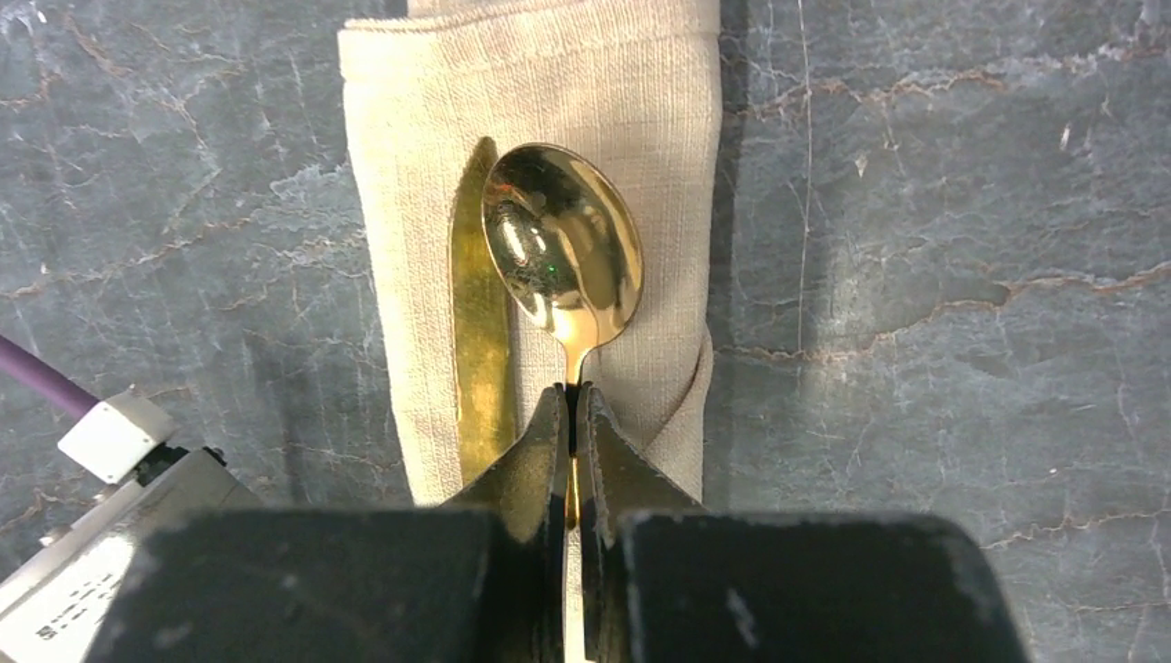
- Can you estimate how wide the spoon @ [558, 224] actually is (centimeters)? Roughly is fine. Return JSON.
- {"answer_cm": 3}
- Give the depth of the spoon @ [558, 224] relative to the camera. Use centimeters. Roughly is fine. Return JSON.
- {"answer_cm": 12}
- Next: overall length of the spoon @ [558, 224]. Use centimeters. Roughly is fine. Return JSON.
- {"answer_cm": 4}
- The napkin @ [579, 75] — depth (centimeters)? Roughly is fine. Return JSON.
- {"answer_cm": 13}
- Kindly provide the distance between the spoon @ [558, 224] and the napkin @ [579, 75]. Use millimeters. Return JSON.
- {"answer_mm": 36}
